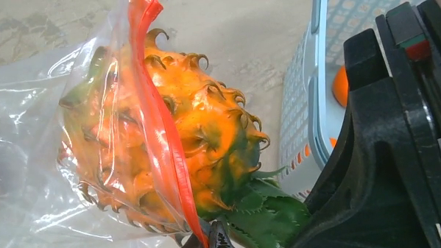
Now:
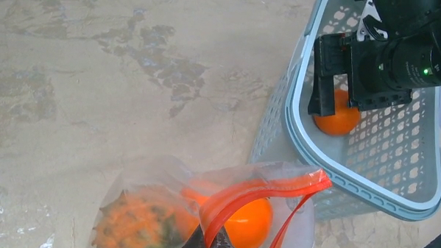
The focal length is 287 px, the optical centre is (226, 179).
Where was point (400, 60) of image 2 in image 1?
moved
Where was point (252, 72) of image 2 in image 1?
[263, 60]
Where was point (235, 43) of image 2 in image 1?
[240, 30]
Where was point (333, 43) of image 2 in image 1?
moved
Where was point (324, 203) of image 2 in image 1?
hidden
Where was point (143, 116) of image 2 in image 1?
hidden
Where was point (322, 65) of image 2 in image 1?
moved
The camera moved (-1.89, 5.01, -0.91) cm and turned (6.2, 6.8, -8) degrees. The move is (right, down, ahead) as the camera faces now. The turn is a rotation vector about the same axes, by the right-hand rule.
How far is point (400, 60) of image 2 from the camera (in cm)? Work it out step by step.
Same point in image 1: it moved, so can't triangulate
Depth: about 28.7 cm
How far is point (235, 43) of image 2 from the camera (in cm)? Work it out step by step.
Same point in image 1: (240, 30)
Lens distortion: small
With the camera's turn undone = (240, 30) rotated by (-6.2, -6.8, 8) degrees = (224, 69)
Parallax in y = 69 - 43 = 26 px
Pixels from centre = 69 - 179 = -110 px
Depth = (focal length * move down - pixels from centre * move ahead) / parallax = (287 * 5.01 - (-110) * (-0.91)) / 26 = (1437.87 - 100.1) / 26 = 1337.77 / 26 = 51.5 cm
